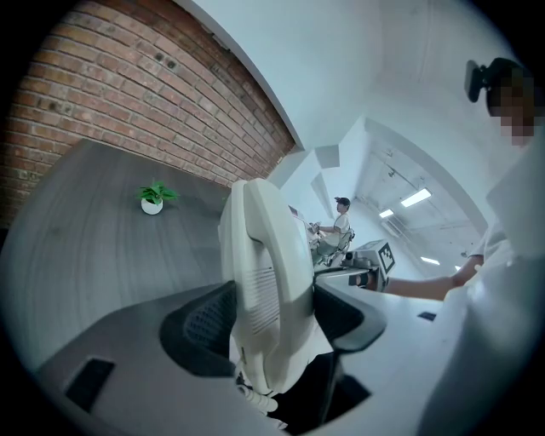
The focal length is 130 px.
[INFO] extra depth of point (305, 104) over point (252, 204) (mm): 599
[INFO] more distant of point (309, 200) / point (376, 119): point (309, 200)
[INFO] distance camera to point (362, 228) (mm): 4487
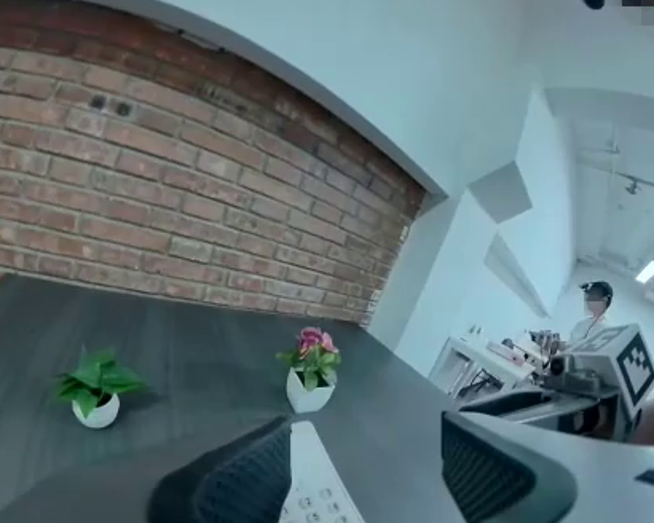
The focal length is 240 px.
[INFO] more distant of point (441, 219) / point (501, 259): point (501, 259)
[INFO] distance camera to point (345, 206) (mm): 852
